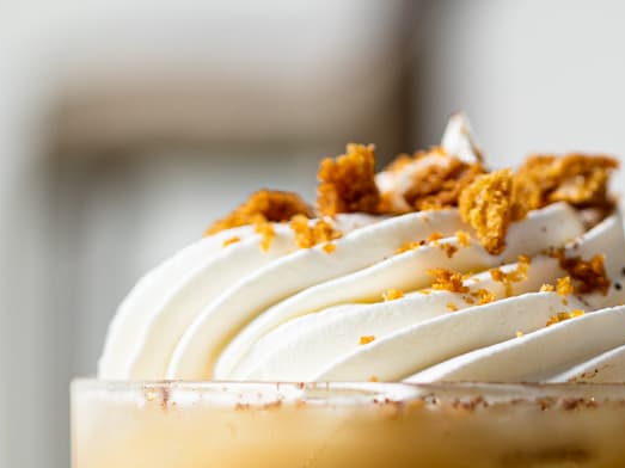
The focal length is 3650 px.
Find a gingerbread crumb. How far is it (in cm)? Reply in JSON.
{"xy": [532, 192], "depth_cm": 42.8}
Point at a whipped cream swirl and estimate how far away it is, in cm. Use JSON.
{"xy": [416, 297], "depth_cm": 40.8}
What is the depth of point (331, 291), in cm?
41.3
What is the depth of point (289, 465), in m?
0.404
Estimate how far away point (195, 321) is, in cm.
41.8
